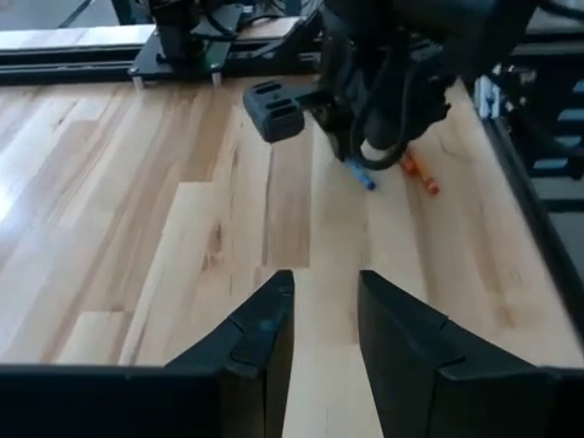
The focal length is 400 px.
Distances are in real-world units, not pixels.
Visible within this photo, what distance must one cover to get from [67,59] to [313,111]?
1.462 ft

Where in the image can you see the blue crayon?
(360, 174)

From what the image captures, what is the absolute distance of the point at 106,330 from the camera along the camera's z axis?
292 mm

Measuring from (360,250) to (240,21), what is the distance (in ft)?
1.482

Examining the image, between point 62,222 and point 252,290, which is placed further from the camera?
point 62,222

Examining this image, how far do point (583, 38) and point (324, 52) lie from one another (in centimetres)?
41.6

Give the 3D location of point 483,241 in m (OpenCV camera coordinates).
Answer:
(0.159, 0.019, 0.324)

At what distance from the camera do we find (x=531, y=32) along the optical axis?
20.30 inches

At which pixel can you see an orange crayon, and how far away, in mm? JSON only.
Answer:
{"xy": [425, 178], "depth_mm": 371}

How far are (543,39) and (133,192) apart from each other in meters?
0.537

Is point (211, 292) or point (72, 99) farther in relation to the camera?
point (72, 99)

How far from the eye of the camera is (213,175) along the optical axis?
40.0cm

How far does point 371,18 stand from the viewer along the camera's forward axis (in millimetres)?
261

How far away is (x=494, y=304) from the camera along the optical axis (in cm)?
28.6

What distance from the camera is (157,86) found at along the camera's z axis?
527mm

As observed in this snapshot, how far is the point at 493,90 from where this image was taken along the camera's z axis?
0.436m

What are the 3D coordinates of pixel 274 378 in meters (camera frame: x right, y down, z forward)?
(-0.003, 0.027, 0.065)

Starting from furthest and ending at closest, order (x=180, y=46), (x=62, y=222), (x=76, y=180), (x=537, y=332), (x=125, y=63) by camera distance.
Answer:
(x=125, y=63) > (x=180, y=46) > (x=76, y=180) > (x=62, y=222) > (x=537, y=332)

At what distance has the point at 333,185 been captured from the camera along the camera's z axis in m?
0.379
